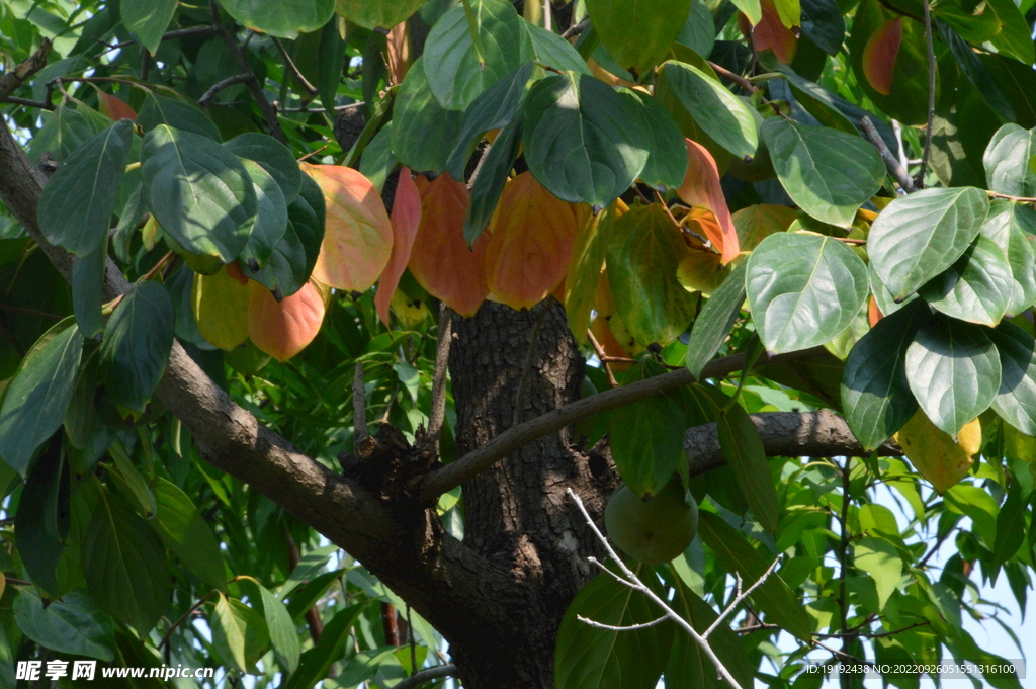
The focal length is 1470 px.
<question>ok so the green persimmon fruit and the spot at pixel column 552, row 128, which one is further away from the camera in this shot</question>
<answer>green persimmon fruit</answer>
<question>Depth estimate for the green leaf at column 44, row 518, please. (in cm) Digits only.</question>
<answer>111.7</answer>
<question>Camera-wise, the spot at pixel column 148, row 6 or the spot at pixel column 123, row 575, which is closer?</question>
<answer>spot at pixel column 148, row 6</answer>
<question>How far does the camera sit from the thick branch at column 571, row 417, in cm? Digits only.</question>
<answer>105.9</answer>
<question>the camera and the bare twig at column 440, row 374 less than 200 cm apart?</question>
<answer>Yes.</answer>
